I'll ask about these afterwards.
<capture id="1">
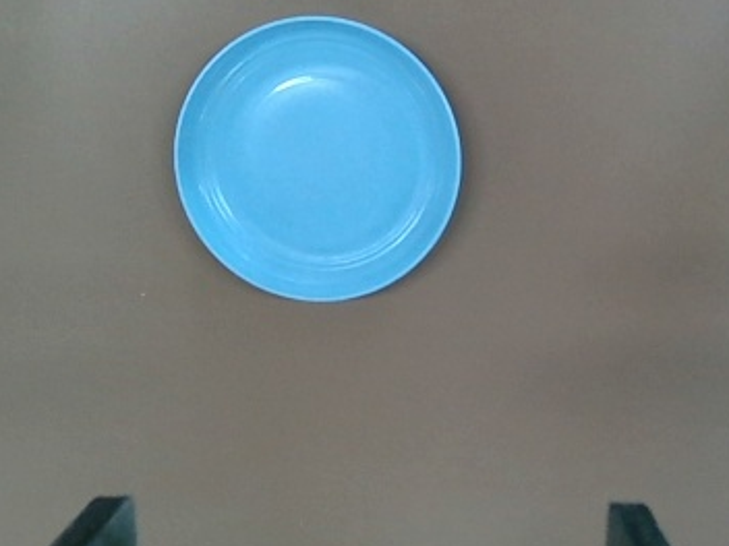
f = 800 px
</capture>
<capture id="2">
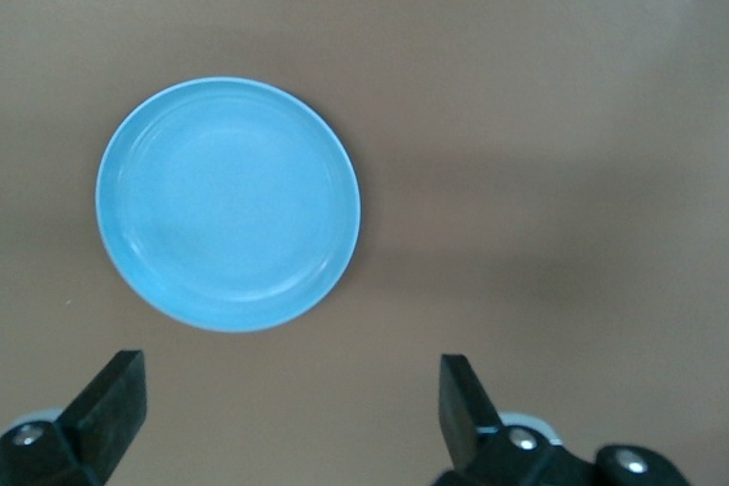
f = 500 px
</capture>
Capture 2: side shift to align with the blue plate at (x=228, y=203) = Left by 6.6 cm.
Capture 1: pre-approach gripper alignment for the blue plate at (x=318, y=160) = Left by 6.6 cm, then up by 6.2 cm.
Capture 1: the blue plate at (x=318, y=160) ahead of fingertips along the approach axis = 41.9 cm.
